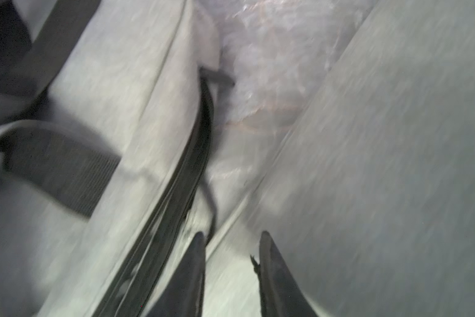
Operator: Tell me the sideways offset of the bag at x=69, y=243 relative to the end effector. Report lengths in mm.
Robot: 80 millimeters left.
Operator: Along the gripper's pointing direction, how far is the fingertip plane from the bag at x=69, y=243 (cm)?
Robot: 0.6 centimeters.
